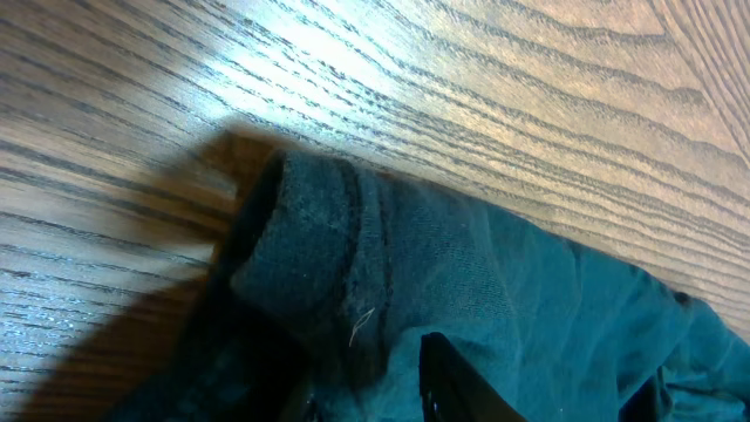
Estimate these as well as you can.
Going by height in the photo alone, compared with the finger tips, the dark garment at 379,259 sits higher.
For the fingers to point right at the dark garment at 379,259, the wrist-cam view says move up.
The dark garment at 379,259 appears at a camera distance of 4.1 in.
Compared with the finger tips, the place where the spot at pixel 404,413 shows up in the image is lower.
